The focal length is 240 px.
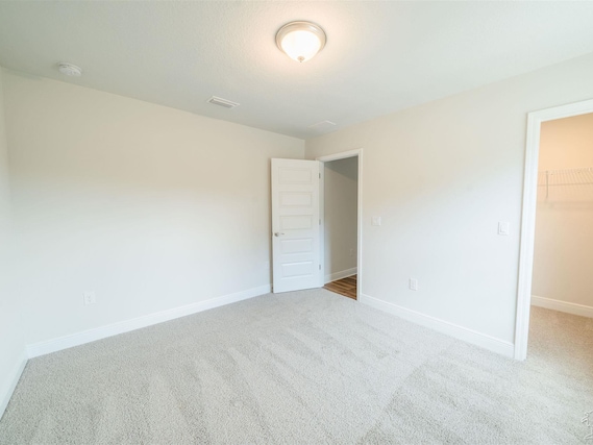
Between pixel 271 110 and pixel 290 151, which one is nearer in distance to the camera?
pixel 271 110

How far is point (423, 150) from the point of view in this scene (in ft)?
8.58

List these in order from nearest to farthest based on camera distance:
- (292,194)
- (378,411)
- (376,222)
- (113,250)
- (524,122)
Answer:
(378,411), (524,122), (113,250), (376,222), (292,194)

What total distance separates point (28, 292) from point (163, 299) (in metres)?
1.08

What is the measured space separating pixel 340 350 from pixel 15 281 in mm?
2816

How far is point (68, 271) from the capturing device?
238 cm

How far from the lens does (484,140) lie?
2.17m

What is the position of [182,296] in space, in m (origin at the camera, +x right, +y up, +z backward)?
(-1.38, -0.91, -3.05)

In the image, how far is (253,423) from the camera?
1.52 metres

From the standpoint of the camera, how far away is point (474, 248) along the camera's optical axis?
229 cm

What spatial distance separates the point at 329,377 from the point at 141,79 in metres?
2.97

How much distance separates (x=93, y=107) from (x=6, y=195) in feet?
3.38

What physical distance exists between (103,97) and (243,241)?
85.2 inches

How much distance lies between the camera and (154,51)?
5.90 feet

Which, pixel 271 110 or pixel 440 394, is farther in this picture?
pixel 271 110

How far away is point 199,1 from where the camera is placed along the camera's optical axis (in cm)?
136

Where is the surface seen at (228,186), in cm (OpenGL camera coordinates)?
(-91, 50, -337)

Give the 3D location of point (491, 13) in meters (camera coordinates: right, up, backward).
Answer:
(1.13, 1.21, -1.36)

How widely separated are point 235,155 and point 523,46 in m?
3.01

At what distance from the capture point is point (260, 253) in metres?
3.76

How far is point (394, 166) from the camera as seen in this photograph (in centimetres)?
290

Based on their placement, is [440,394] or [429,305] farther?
[429,305]

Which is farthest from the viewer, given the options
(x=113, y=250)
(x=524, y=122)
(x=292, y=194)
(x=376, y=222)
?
(x=292, y=194)
